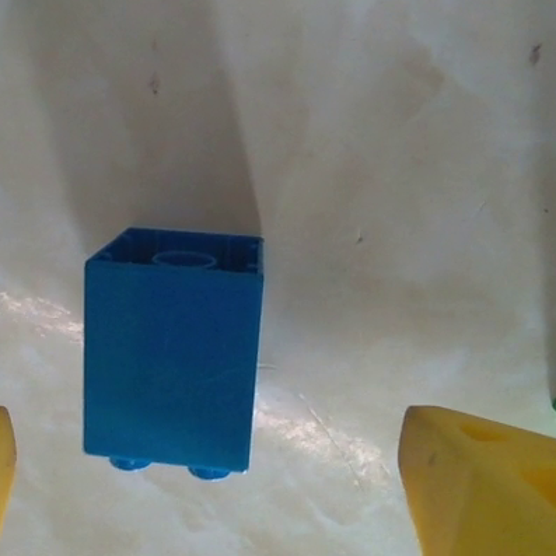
Quick one: is the blue brick @ x=171, y=303 under 17 mm wide?
No

Depth of the blue brick @ x=171, y=303 from the viewer?
About 97 mm

Please, the length of the blue brick @ x=171, y=303?
About 48 mm

